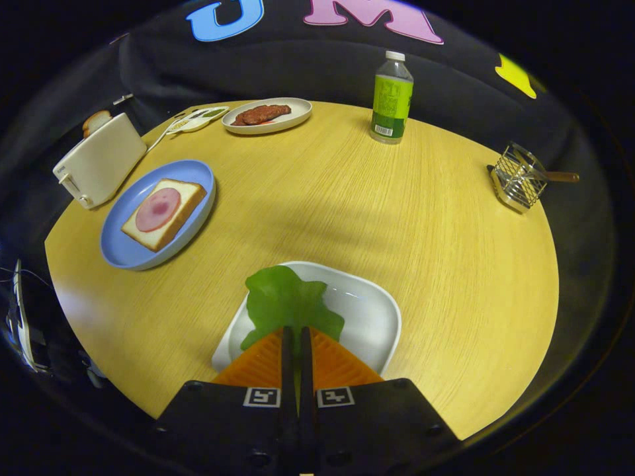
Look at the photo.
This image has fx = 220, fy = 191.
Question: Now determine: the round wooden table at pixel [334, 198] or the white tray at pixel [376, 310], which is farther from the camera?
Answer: the round wooden table

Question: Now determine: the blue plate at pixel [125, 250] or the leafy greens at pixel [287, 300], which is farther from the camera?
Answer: the blue plate

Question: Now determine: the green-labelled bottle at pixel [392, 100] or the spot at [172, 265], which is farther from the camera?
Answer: the green-labelled bottle at pixel [392, 100]

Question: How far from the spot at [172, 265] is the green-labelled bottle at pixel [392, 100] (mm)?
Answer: 410 millimetres

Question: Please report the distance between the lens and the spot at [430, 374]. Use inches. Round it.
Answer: 6 inches

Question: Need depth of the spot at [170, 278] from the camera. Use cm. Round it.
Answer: 21 centimetres

